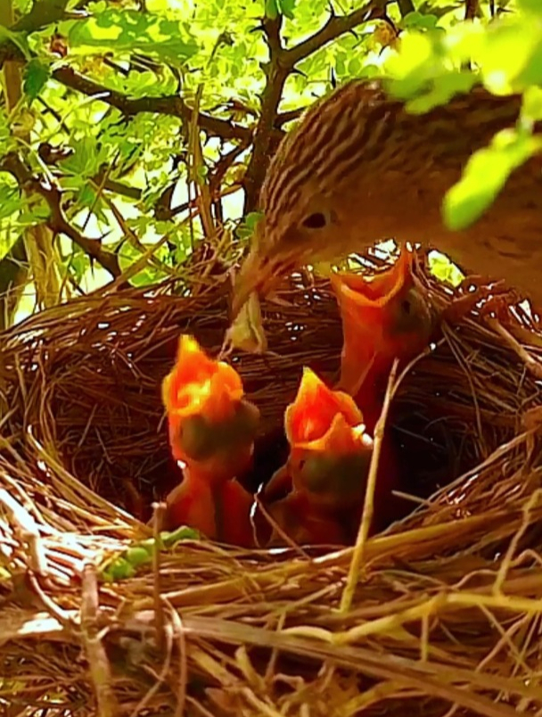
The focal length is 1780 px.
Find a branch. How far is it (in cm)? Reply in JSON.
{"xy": [149, 104], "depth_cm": 40.9}
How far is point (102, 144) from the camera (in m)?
0.401
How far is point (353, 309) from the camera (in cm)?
39.4
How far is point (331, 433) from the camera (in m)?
0.360
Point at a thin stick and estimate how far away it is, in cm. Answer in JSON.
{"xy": [368, 498], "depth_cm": 29.1}
